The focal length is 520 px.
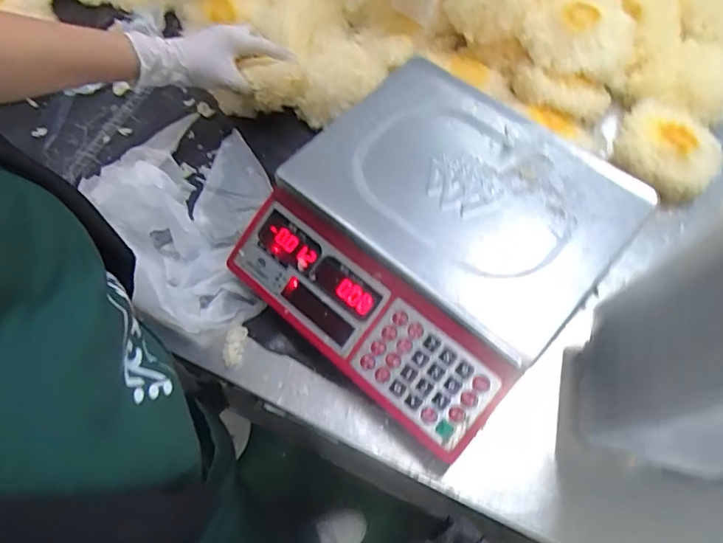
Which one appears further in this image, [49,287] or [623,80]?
[623,80]

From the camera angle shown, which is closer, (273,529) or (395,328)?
(395,328)

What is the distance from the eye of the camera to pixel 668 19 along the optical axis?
610 mm

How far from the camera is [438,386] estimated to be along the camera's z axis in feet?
1.49

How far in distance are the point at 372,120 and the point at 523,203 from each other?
170mm

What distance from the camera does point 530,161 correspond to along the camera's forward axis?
0.50 metres

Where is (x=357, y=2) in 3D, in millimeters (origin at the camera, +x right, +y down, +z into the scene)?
(-6, -373, 719)

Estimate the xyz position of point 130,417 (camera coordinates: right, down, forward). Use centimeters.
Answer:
(-13.7, 8.7, 30.8)

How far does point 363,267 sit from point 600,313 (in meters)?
0.22

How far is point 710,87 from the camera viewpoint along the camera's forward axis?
627 millimetres

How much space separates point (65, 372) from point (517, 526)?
39.1 centimetres

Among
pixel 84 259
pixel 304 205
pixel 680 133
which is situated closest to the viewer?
pixel 84 259

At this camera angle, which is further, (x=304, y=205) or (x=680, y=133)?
(x=680, y=133)

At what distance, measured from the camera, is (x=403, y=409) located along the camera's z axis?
1.524ft

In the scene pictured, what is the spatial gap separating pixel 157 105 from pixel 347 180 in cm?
37.4

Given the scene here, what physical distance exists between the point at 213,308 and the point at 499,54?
46.7 cm

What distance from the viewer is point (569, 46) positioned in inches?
24.52

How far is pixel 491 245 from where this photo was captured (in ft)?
1.53

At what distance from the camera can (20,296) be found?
0.815 feet

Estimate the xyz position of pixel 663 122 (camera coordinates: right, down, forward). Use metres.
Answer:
(0.350, -0.172, 0.602)

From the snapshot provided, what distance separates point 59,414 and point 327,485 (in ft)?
3.29

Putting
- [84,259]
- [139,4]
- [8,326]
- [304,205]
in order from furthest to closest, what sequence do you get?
[139,4]
[304,205]
[84,259]
[8,326]

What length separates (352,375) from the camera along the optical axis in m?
0.48
